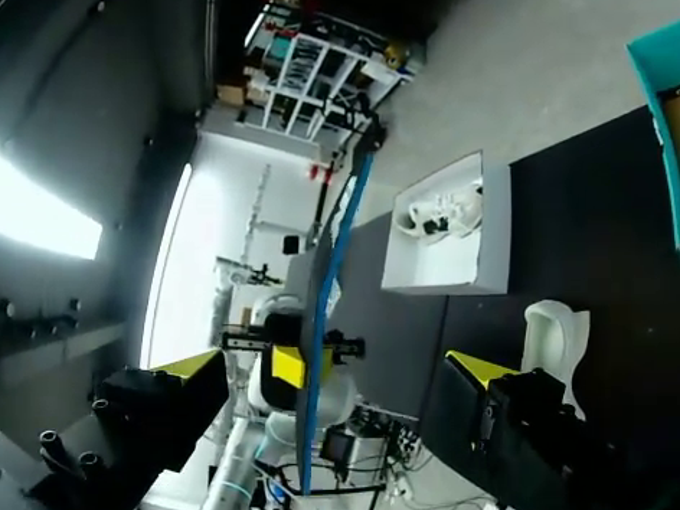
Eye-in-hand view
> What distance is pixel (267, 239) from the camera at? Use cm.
In camera coordinates, pixel (267, 239) has a depth of 439 cm.
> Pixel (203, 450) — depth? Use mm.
Pixel (203, 450) lies at roughly 3863 mm from the camera.
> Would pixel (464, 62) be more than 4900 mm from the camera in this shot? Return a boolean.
false
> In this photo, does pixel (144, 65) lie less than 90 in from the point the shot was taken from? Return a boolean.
false
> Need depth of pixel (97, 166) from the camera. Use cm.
Along the camera's viewing axis, pixel (97, 166) is 282 cm out.
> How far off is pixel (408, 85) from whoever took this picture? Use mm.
From the lens, pixel (408, 85) is about 3181 mm away.
